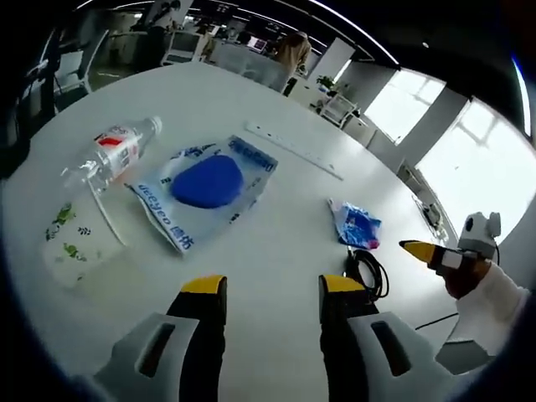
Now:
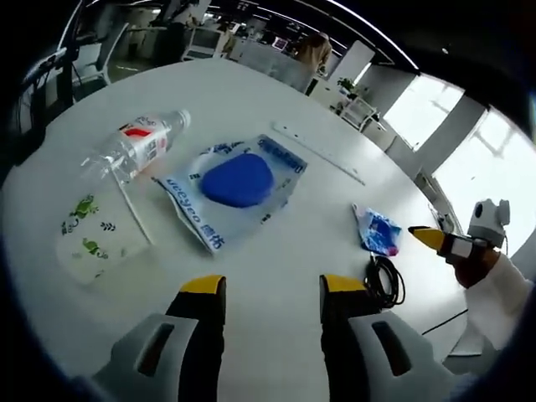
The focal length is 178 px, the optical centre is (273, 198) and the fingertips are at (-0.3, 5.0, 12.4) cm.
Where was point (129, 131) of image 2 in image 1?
[103, 141]
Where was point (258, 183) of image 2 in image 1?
[228, 184]
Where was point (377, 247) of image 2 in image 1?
[356, 241]
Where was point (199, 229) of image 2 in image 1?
[169, 231]
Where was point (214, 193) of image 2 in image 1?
[184, 195]
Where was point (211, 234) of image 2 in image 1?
[181, 236]
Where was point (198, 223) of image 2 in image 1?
[168, 225]
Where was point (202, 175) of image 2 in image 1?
[172, 179]
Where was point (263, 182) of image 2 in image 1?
[233, 182]
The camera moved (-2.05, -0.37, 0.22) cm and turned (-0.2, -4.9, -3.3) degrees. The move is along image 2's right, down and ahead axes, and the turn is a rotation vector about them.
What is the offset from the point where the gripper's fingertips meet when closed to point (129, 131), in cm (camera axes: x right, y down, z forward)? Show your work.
Same point in image 1: (103, 141)
Lens distortion: too large to triangulate
Depth by eye ≈ 13.0 cm
Right of the camera ≈ -15.1 cm
Down from the camera ≈ -7.0 cm
Offset = (right, down, depth) - fingertips = (-15.1, -7.0, 13.0) - (-0.3, 5.0, 12.4) = (-14.8, -12.0, 0.6) cm
Would the fingertips close on that exact spot? no
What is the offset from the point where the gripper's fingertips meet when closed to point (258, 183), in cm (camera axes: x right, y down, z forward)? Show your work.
Same point in image 1: (228, 184)
Lens distortion: too large to triangulate
Depth by eye ≈ 23.4 cm
Right of the camera = (x - centre x) × depth / focal length = (258 - 273) × 23.4 / 178 = -2.0 cm
Down from the camera = (y - centre y) × depth / focal length = (183 - 198) × 23.4 / 178 = -2.0 cm
Offset = (right, down, depth) - fingertips = (-2.0, -2.0, 23.4) - (-0.3, 5.0, 12.4) = (-1.7, -7.0, 11.0) cm
Would the fingertips close on that exact spot? no
